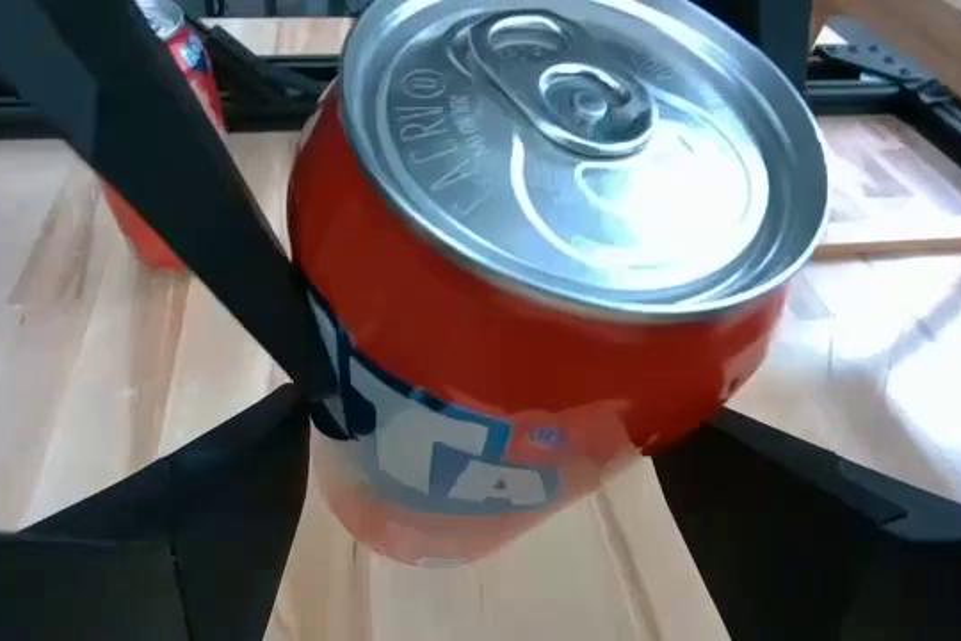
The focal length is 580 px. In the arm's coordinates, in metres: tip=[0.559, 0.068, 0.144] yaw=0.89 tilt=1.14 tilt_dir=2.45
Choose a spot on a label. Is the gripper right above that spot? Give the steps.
Label: pixel (429, 454)
Spot straight below the gripper: (495, 413)
Error right in the image ≈ -0.013 m
Error up in the image ≈ -0.022 m
Image right, in the arm's axes = (cos(yaw), sin(yaw)) = (cos(0.89), sin(0.89)) = (0.629, 0.777)
Image up, in the arm's axes = (-sin(yaw), cos(yaw)) = (-0.777, 0.629)
Move = error right × image right + error up × image up = -0.013 × (0.629, 0.777) + (-0.022) × (-0.777, 0.629) = (0.009, -0.024) m
Target = tip + move = (0.559, 0.068) + (0.009, -0.024) = (0.568, 0.044) m
Length of the move = √(0.009² + (-0.024)²) = 0.026 m
Lined up (within 0.02 m)? 0.026 ≥ 0.02, so no
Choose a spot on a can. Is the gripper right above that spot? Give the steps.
Can: pixel (559, 184)
Spot straight below the gripper: (495, 413)
Error right in the image ≈ 0.001 m
Error up in the image ≈ -0.009 m, ignoring height (the point only appears above the landing spot because of the viewpoint)
Image right, in the arm's axes = (cos(yaw), sin(yaw)) = (cos(0.89), sin(0.89)) = (0.629, 0.777)
Image up, in the arm's axes = (-sin(yaw), cos(yaw)) = (-0.777, 0.629)
Move = error right × image right + error up × image up = 0.001 × (0.629, 0.777) + (-0.009) × (-0.777, 0.629) = (0.008, -0.005) m
Target = tip + move = (0.559, 0.068) + (0.008, -0.005) = (0.567, 0.063) m
Length of the move = √(0.008² + (-0.005)²) = 0.009 m
Lined up (within 0.02 m)? 0.009 < 0.02, so yes
